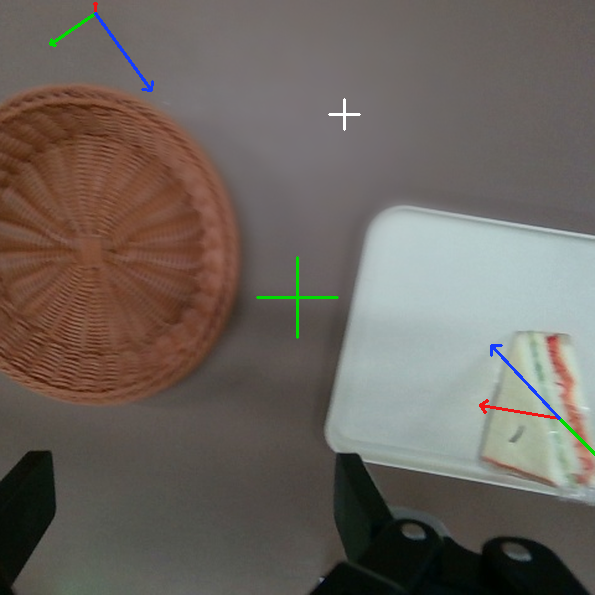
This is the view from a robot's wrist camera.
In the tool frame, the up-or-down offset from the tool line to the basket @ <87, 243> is 0.06 m up.
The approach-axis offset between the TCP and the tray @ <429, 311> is 0.32 m.
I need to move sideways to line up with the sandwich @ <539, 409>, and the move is 0.30 m right.
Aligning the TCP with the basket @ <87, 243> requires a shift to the left.
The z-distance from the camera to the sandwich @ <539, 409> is 0.45 m.
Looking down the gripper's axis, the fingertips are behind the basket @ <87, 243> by 0.33 m.
